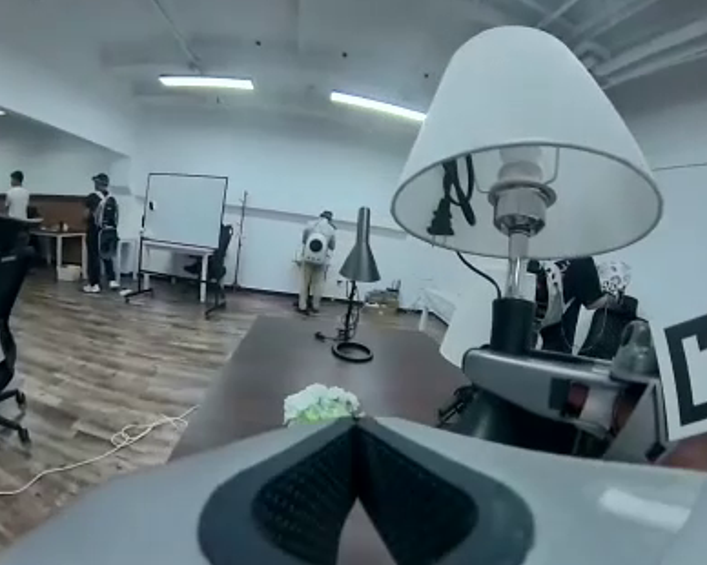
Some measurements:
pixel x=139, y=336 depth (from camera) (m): 2.138
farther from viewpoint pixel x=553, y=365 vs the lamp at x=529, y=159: lamp at x=529, y=159
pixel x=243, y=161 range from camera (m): 3.860
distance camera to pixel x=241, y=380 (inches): 25.3
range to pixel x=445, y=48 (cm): 230.7
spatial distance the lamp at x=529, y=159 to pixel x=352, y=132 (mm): 4423
